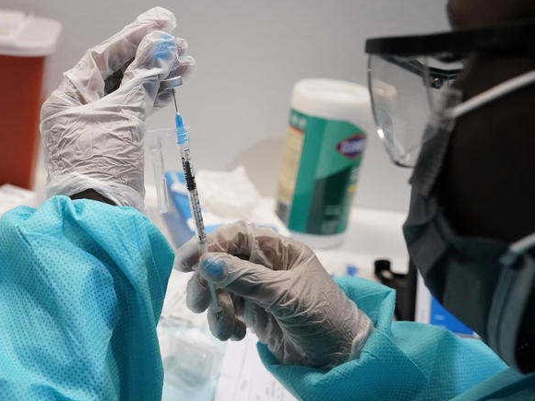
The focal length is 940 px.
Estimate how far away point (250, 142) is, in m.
1.096
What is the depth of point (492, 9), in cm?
54.3
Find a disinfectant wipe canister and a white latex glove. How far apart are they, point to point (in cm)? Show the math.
Disinfectant wipe canister: at (321, 159), depth ≈ 98.2 cm
White latex glove: at (111, 111), depth ≈ 66.0 cm
Difference across the image ≈ 18.7 cm
Depth difference = 98.2 - 66.0 = 32.2 cm
Distance = √(difference across the image² + depth difference²) = √(18.7² + 32.2²) = 37.2 cm
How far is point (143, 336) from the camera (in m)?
0.615
